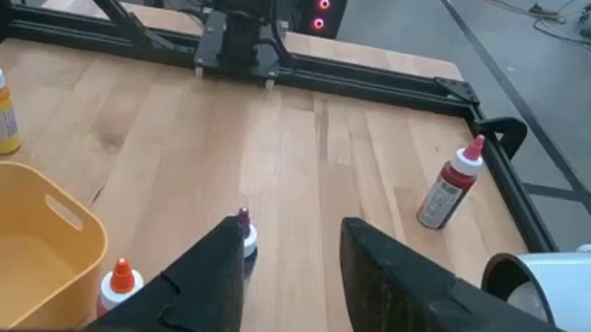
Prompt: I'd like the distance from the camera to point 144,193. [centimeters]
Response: 48 cm, roughly.

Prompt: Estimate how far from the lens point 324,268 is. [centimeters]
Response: It's 46 cm away.

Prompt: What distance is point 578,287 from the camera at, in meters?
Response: That's 0.32 m.

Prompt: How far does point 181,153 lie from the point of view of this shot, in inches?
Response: 21 in or so.

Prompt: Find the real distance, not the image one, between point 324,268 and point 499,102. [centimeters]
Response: About 261 cm, straight-line.

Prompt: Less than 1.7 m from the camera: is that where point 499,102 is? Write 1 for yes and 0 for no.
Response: 0

